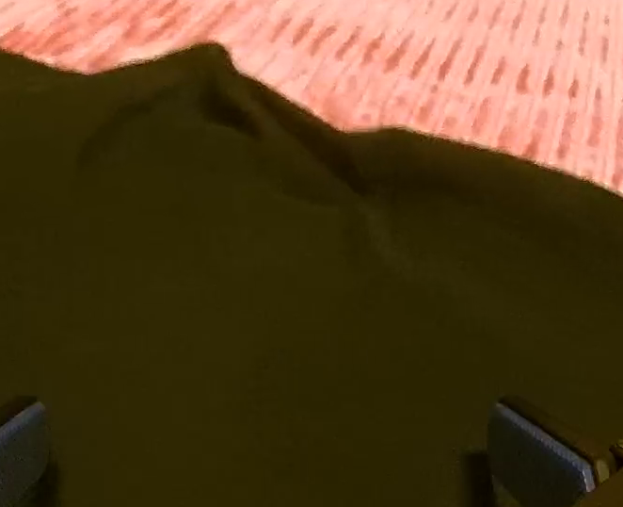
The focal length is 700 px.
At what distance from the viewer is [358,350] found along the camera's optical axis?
184 millimetres

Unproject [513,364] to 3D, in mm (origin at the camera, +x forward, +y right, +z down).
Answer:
(175, 52, 28)

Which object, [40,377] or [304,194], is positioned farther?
[304,194]

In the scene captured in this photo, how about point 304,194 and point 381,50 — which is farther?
point 381,50

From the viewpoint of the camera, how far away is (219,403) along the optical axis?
0.564ft

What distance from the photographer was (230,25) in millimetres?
372

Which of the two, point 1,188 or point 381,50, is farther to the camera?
point 381,50

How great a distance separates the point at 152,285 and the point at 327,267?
50mm

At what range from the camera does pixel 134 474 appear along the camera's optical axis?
0.508 feet

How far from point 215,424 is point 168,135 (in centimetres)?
11.8

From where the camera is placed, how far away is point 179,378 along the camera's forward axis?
17.7 cm

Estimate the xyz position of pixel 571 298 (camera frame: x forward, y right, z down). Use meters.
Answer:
(0.192, 0.074, 0.013)

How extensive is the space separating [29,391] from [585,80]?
0.294 m

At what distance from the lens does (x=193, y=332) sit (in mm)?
189

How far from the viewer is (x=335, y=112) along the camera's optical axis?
30.5cm

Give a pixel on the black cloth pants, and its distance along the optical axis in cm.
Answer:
[73,252], 20.3 cm

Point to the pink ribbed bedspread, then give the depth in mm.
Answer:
(545, 34), 370 mm

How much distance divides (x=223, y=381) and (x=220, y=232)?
0.055 meters

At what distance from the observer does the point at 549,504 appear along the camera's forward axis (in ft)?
0.366
